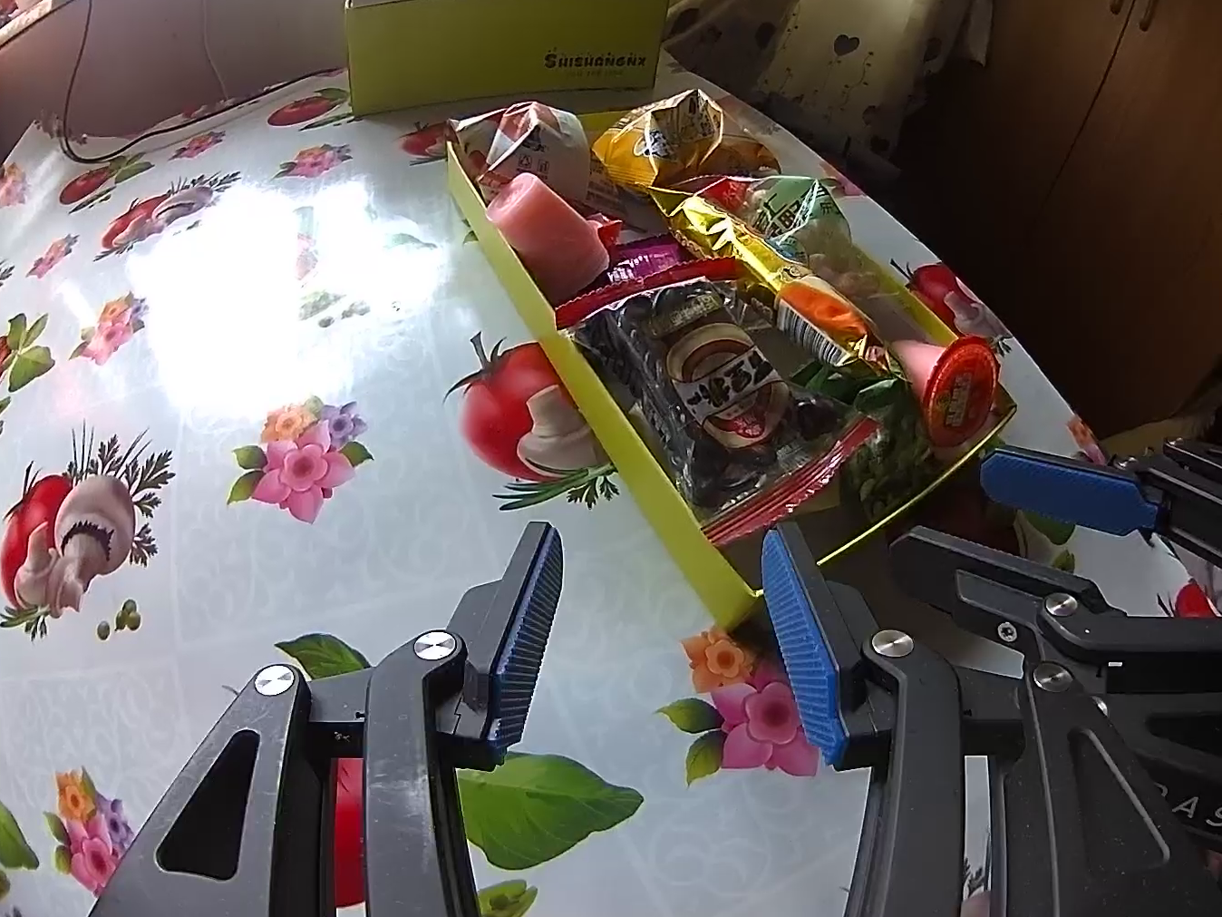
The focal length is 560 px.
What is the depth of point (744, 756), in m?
0.137
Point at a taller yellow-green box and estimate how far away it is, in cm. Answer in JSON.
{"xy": [508, 43], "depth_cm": 37.4}
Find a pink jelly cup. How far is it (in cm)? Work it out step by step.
Position in the image: (544, 224)
Edge pixels: (518, 257), (579, 212)
Size in the image = sqrt((579 - 518)^2 + (257 - 212)^2) = 76 px
Real size ≈ 2.9 cm
Distance from the camera = focal length * real size / size in the image = 560 * 2.9 / 76 = 21.4 cm
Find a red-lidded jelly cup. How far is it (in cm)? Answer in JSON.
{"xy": [961, 392], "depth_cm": 19.7}
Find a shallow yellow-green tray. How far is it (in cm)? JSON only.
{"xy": [625, 442], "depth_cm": 17.2}
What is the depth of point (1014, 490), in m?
0.144
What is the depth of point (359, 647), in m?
0.138
